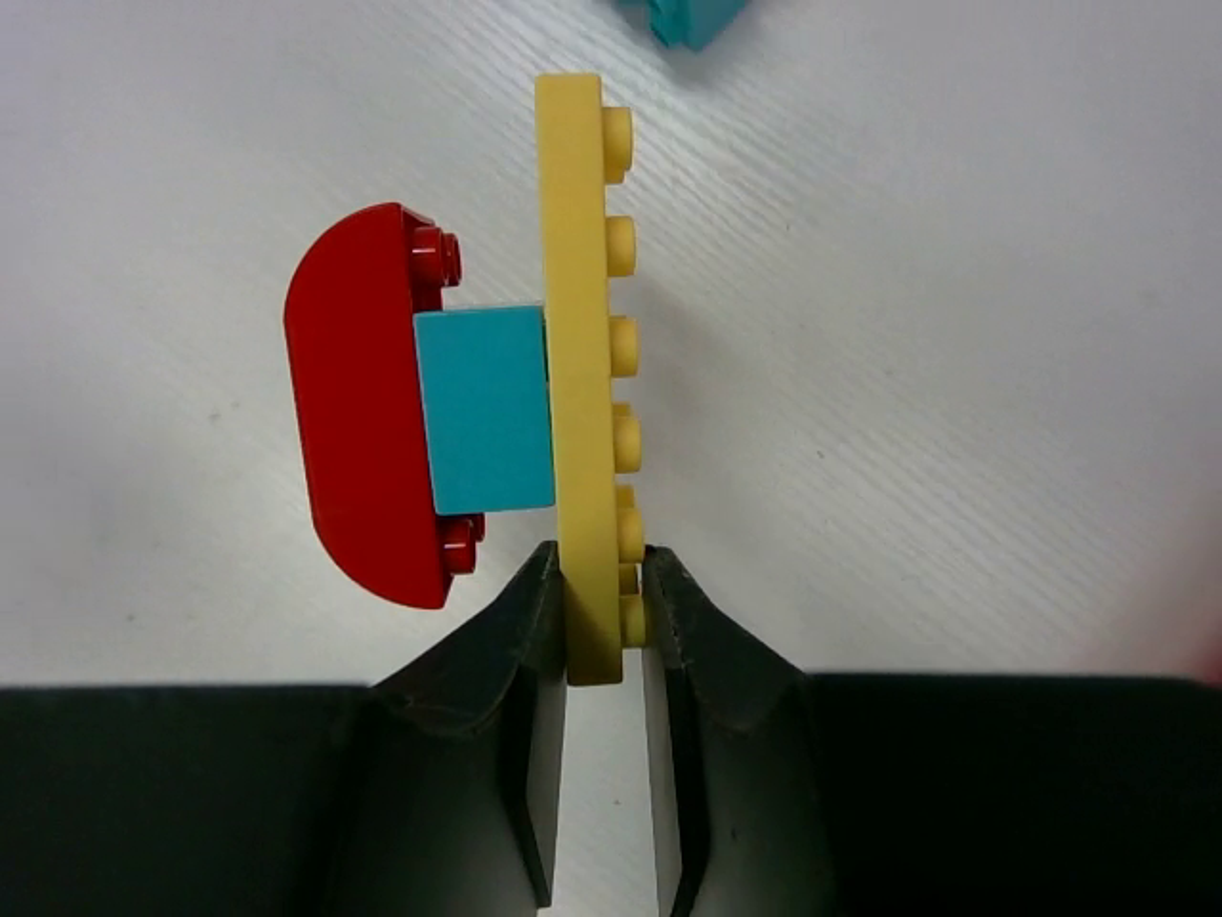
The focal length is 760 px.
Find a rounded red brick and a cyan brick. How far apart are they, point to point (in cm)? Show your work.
Rounded red brick: pixel (363, 407), depth: about 11.7 cm
Cyan brick: pixel (482, 409), depth: about 11.6 cm
Gap across the image: about 1.9 cm
Depth gap = 11.7 - 11.6 = 0.1 cm
Straight-line distance = sqrt(gap across the image^2 + depth gap^2) = sqrt(1.9^2 + 0.1^2) = 1.9 cm
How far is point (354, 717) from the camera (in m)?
0.038
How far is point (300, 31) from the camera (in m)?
0.199
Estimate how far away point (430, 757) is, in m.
0.044
